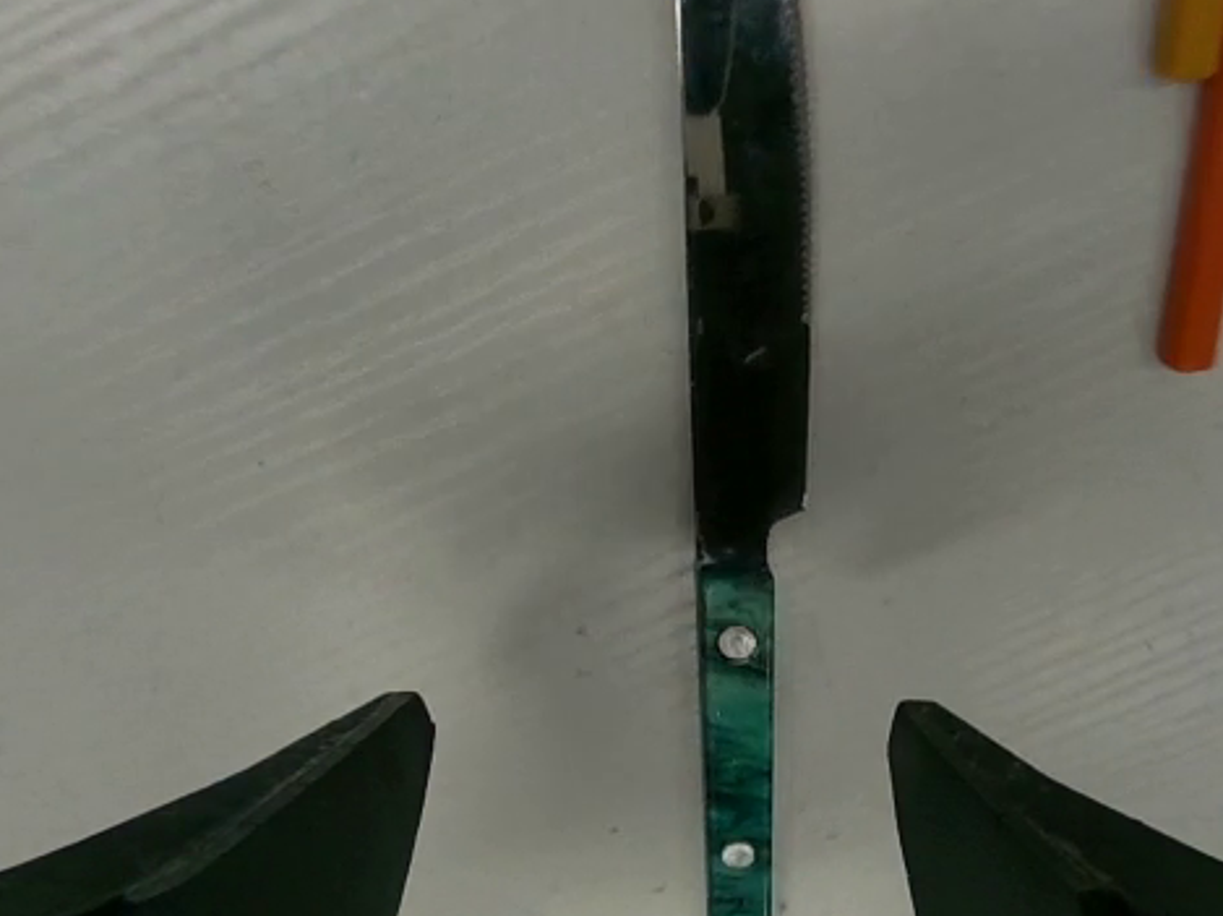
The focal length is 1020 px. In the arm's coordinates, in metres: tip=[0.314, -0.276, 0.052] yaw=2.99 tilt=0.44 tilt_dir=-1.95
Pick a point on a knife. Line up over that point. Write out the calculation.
Knife: pixel (739, 3)
Where the gripper would land: (649, 637)
Gap right in the image ≈ 0.013 m
Gap up in the image ≈ 0.092 m
Image right, in the arm's axes = (cos(yaw), sin(yaw)) = (cos(2.99), sin(2.99)) = (-0.989, 0.151)
Image up, in the arm's axes = (-sin(yaw), cos(yaw)) = (-0.151, -0.989)
Move = gap right × image right + gap up × image up = 0.013 × (-0.989, 0.151) + 0.092 × (-0.151, -0.989) = (-0.027, -0.089) m
Goal = tip + move = (0.314, -0.276) + (-0.027, -0.089) = (0.287, -0.365) m
Length of the move = √((-0.027)² + (-0.089)²) = 0.093 m
Lined up before moving (within 0.02 m)? 0.093 ≥ 0.02, so no
